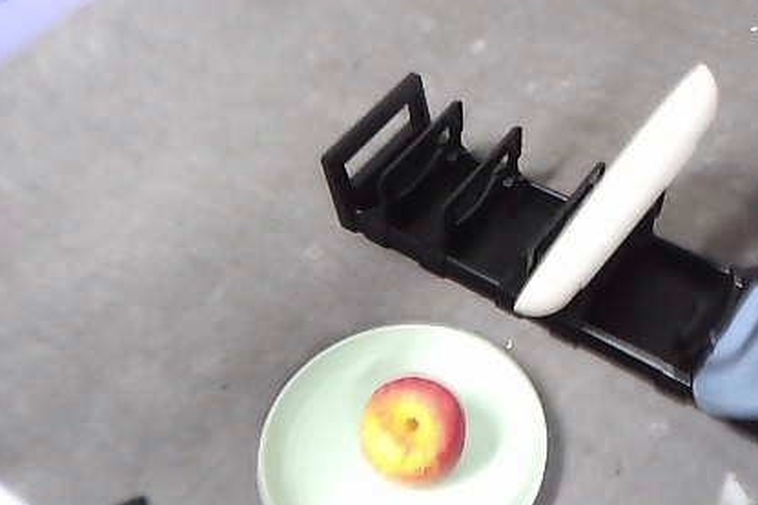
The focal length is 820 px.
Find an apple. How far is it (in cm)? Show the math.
Position in the image: (414, 429)
Endpoints: (411, 376), (411, 484)
Size in pixels = 484 − 376 = 108 px
Actual size ≈ 6.9 cm
Distance from the camera = focal length × actual size ÷ size in pixels = 820 × 6.9 ÷ 108 = 52.4 cm
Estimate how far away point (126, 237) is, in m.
0.71
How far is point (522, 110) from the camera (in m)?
0.75
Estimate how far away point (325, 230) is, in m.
0.70
